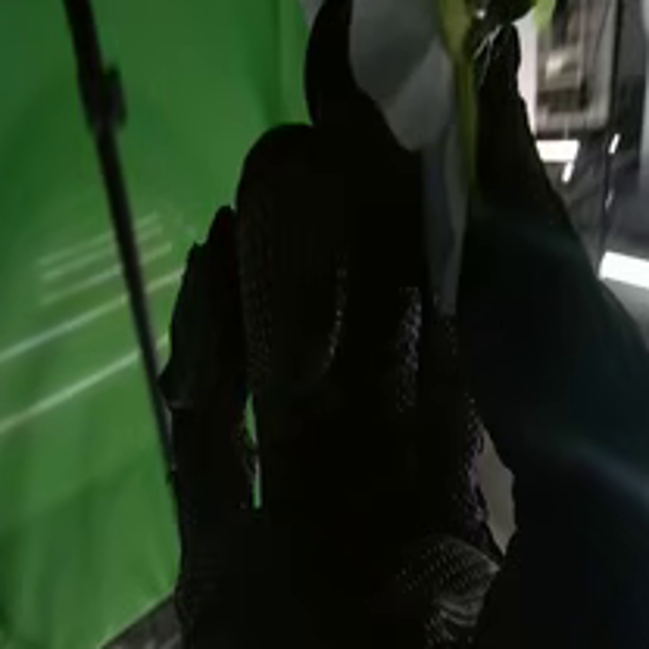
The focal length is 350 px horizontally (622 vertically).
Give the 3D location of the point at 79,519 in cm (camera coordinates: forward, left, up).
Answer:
(111.4, 78.0, -34.9)

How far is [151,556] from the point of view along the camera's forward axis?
4.100ft

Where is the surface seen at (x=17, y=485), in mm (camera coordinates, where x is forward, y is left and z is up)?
(1020, 896, -264)

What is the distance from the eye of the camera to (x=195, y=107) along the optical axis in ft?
3.707

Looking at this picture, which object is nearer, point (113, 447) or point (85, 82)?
point (85, 82)

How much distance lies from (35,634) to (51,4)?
1.043m

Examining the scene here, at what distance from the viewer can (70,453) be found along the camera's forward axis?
1.080 m

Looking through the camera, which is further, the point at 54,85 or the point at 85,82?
the point at 54,85

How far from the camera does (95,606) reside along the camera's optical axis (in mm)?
1165

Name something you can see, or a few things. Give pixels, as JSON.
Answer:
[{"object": "pale flower", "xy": [400, 70]}]

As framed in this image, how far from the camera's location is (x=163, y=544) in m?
1.268

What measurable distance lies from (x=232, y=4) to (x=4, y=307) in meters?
0.828

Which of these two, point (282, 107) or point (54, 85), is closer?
point (54, 85)

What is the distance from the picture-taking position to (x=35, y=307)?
99.4 cm

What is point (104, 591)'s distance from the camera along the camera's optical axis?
1.177m

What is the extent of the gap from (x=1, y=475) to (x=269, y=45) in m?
1.106

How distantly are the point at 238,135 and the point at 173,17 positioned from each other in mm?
274

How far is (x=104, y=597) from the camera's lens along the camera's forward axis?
3.866 ft
